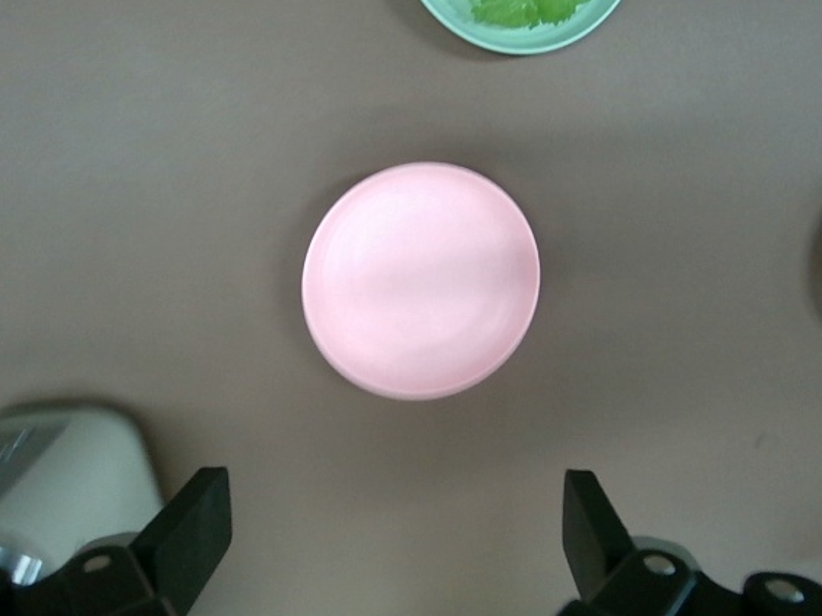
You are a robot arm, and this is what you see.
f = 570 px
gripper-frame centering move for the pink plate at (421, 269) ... right 0.1 cm; up 5.1 cm
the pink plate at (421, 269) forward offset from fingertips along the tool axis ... 32.9 cm
